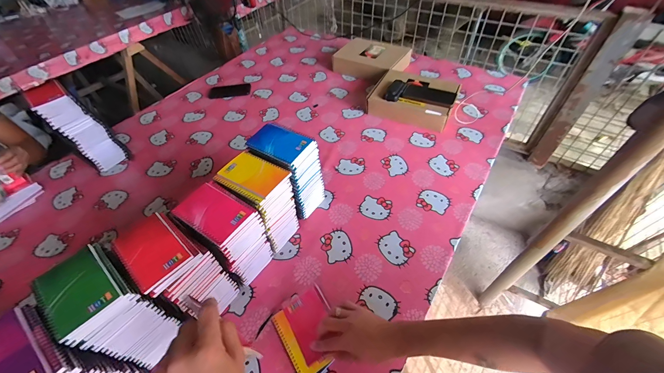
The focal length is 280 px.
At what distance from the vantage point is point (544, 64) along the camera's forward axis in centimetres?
136.0

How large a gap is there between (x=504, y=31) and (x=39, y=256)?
1.74 meters

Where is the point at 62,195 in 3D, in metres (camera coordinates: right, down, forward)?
(-0.817, 0.027, 0.850)

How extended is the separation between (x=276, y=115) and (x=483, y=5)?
924mm

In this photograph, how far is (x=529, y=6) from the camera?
1094 mm

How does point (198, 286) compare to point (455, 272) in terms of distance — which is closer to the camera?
point (198, 286)

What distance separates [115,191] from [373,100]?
872 mm

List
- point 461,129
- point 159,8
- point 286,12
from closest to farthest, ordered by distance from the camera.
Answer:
point 461,129, point 286,12, point 159,8

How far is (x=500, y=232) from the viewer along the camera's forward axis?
1760 millimetres

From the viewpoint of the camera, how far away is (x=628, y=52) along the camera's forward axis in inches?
47.83

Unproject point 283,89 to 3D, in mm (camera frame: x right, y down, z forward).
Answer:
(-204, -407, 1178)

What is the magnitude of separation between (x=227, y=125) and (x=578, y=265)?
1.83 meters

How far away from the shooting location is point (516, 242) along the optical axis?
169.9 cm

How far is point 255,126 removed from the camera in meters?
1.02

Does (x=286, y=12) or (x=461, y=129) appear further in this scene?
(x=286, y=12)

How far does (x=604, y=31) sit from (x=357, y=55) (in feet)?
2.75

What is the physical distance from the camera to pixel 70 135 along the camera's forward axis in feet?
2.64

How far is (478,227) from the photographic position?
69.28 inches

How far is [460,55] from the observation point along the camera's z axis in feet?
4.27

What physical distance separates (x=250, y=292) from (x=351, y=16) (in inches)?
55.95

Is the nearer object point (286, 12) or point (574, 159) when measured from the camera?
point (574, 159)

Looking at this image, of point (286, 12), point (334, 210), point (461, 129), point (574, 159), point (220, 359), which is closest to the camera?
point (220, 359)

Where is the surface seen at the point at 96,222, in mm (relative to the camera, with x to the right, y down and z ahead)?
(-657, 102, 784)
